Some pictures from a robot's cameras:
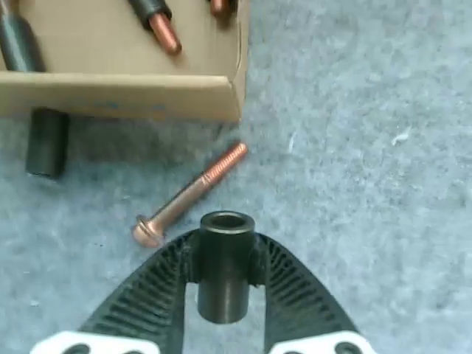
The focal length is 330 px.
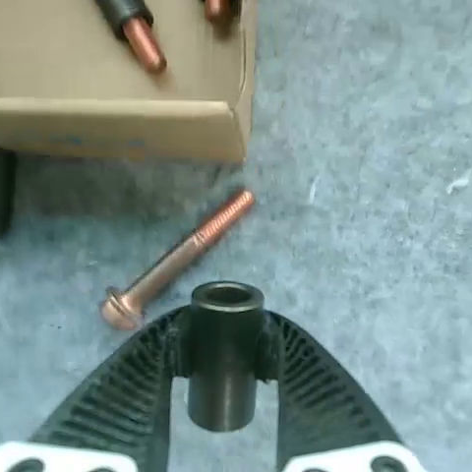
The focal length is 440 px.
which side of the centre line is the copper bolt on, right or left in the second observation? Left.
